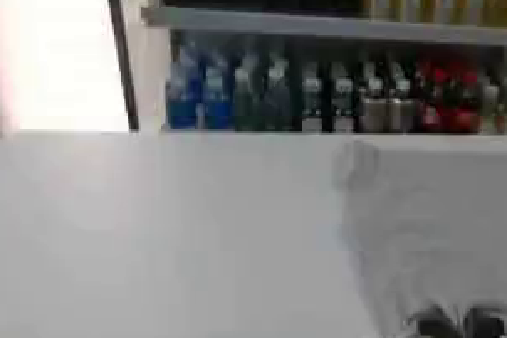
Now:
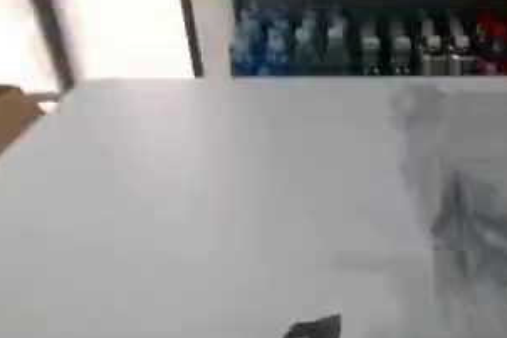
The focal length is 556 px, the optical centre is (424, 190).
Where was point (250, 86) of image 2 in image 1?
[188, 140]
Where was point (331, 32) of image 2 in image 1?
[272, 73]
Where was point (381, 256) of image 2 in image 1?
[318, 326]
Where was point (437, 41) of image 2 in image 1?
[378, 84]
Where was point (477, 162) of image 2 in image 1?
[414, 224]
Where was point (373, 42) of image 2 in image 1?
[314, 84]
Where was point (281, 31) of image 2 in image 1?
[220, 69]
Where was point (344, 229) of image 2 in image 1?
[281, 297]
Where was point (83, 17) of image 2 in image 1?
[5, 45]
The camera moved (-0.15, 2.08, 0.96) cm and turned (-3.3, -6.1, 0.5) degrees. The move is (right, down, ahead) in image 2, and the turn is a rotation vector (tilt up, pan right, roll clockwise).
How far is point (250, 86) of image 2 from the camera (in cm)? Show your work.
Same point in image 1: (188, 140)
Lens distortion: small
With the camera's turn undone = (188, 140) rotated by (3.3, 6.1, -0.5) degrees = (253, 112)
Disparity in y = 112 − 86 = 26 px
Pixels from centre = 112 − 190 = -78 px
Depth = (focal length × move down − pixels from centre × move ahead) ÷ disparity = (556 × 2.08 − (-78) × 0.96) ÷ 26 = (1156.48 − (-74.88)) ÷ 26 = 1231.36 ÷ 26 = 47.4 cm
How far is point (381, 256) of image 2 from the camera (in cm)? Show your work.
Same point in image 1: (318, 326)
Lens distortion: small
With the camera's turn undone = (318, 326) rotated by (3.3, 6.1, -0.5) degrees = (380, 291)
Disparity in y = 291 − 256 = 35 px
Pixels from centre = 291 − 190 = 101 px
Depth = (focal length × move down − pixels from centre × move ahead) ÷ disparity = (556 × 2.08 − 101 × 0.96) ÷ 35 = (1156.48 − 96.96) ÷ 35 = 1059.52 ÷ 35 = 30.3 cm
